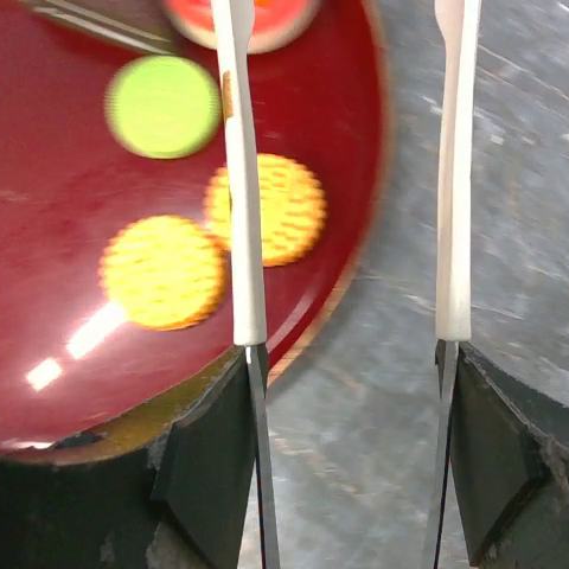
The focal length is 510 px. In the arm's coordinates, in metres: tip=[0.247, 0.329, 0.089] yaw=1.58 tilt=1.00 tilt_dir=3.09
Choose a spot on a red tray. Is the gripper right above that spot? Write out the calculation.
Red tray: pixel (2, 186)
Where the gripper would land: (338, 342)
Offset right in the picture ≈ -0.146 m
Offset up in the picture ≈ 0.068 m
Picture right, in the arm's axes = (cos(yaw), sin(yaw)) = (cos(1.58), sin(1.58)) = (-0.009, 1.000)
Picture up, in the arm's axes = (-sin(yaw), cos(yaw)) = (-1.000, -0.009)
Move = offset right * picture right + offset up * picture up = -0.146 * (-0.009, 1.000) + 0.068 * (-1.000, -0.009) = (-0.067, -0.147) m
Goal = tip + move = (0.247, 0.329) + (-0.067, -0.147) = (0.180, 0.182) m
Distance to move = sqrt((-0.067)^2 + (-0.147)^2) = 0.162 m
Lined up (within 0.02 m)? 0.162 >= 0.02, so no
